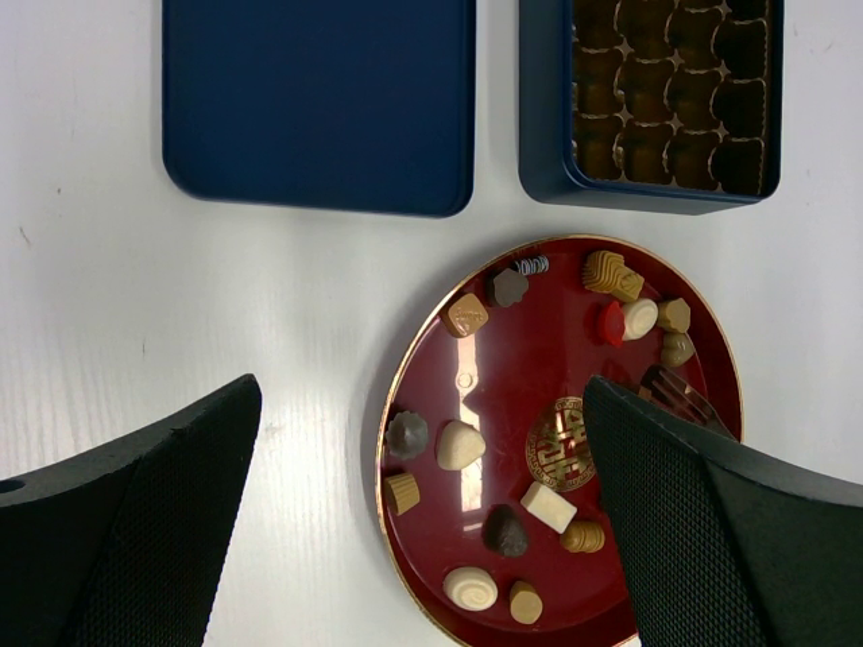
To reach the square dark-blue tin near (651,97), the red plate near (514,378) would have to move horizontally in the image, toward the right.
In image terms, the vertical direction the square dark-blue tin near (651,97) must move to reach the red plate near (514,378) is down.
For the blue lid near (331,104) to end up where the square dark-blue tin near (651,97) is, the camera-frame move is 21.1 centimeters to the right, 1.7 centimeters up and 2.7 centimeters forward.
